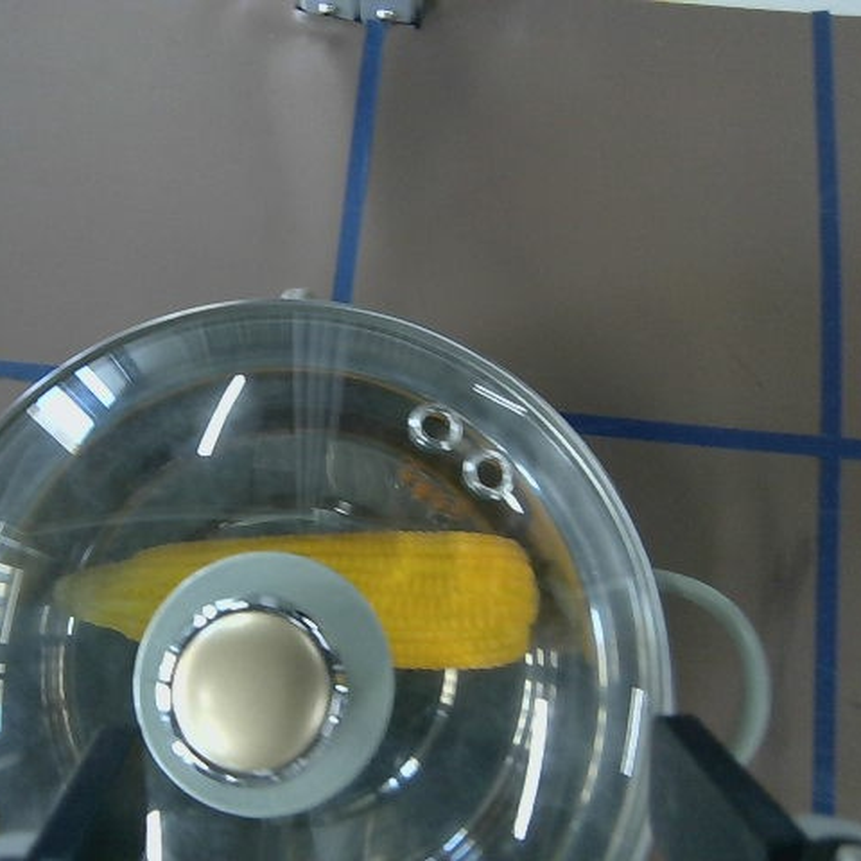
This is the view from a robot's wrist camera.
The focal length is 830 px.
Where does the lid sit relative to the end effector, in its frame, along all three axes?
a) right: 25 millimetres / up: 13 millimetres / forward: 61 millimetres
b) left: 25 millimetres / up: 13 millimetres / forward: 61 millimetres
b
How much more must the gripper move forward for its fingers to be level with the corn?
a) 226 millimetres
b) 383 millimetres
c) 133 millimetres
c
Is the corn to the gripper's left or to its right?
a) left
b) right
b
